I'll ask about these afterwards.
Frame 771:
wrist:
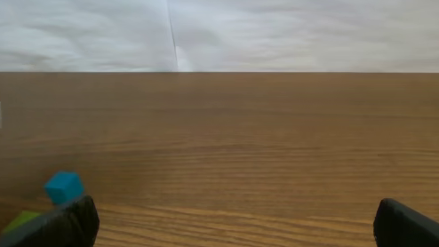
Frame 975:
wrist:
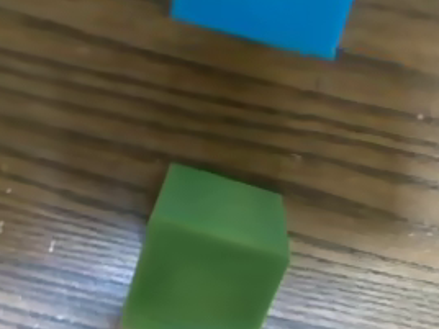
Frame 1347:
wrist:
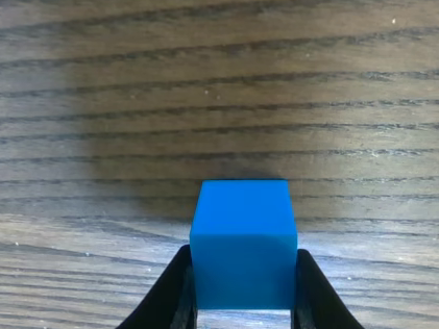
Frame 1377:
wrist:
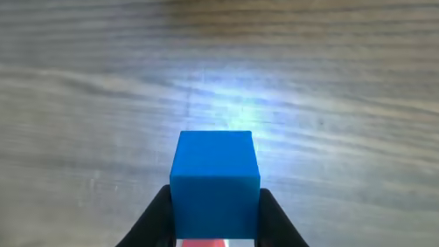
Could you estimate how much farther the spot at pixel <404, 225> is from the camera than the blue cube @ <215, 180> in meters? Around 0.158m
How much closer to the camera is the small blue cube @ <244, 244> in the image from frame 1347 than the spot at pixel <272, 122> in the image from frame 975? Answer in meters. 0.032m
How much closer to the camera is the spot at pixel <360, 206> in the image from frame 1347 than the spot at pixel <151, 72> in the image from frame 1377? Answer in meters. 0.099m
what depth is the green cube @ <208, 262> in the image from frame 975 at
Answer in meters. Around 0.094m
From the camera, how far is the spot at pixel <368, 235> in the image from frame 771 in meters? Around 0.277m
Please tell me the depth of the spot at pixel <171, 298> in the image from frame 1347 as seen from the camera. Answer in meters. Around 0.070m
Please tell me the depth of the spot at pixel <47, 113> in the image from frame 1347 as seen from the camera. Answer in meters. Around 0.102m
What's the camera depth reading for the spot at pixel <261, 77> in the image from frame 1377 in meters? Around 0.201m
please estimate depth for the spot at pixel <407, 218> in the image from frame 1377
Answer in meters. Around 0.237m
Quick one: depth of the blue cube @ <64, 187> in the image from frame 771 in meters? Around 0.342m
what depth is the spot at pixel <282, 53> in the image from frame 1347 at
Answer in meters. Around 0.087m
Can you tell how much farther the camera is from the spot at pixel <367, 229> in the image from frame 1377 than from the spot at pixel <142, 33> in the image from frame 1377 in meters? Around 0.046m
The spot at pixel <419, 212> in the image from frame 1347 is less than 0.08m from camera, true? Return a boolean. False
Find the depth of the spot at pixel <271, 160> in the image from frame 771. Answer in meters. Around 0.386m
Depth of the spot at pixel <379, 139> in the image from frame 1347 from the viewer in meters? Around 0.094m
